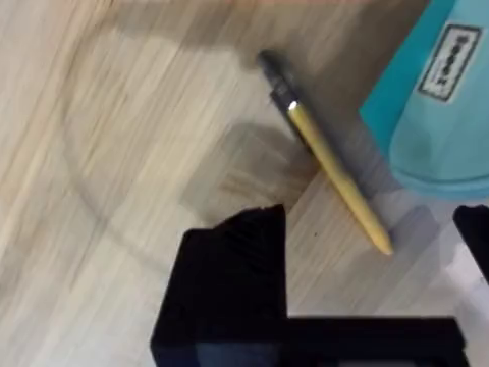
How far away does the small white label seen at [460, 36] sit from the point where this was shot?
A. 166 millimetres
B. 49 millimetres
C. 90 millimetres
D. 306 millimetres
A.
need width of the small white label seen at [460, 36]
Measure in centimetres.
1.7 centimetres
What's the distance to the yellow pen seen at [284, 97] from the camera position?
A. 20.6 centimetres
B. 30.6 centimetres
A.
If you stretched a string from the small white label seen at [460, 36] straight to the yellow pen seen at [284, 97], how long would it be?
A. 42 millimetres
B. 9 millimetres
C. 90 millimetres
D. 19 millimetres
C.
